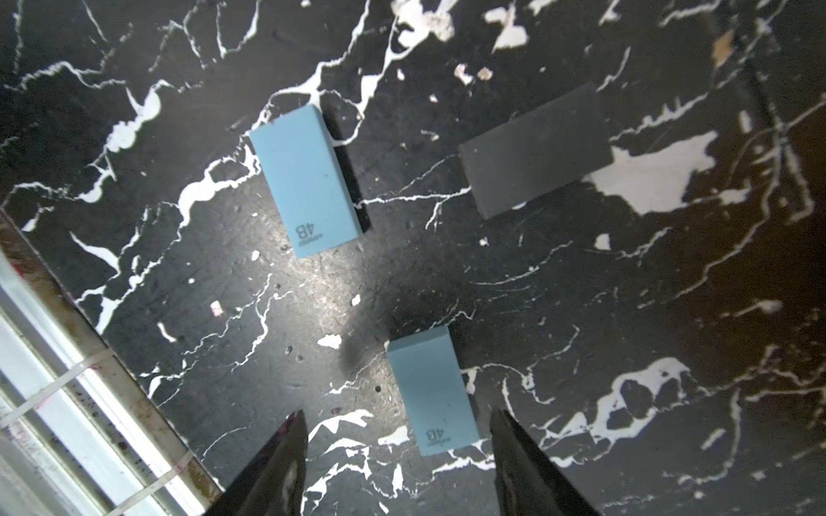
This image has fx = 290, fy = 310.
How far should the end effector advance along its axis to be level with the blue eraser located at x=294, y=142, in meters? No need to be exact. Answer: Approx. 0.04 meters.
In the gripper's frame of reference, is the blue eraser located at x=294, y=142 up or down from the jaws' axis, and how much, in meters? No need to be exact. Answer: 0.08 meters up.
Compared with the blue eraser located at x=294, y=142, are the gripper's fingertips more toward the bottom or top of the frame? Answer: Bottom.
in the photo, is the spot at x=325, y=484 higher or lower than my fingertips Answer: Lower.
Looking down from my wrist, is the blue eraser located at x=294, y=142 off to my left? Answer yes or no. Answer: Yes
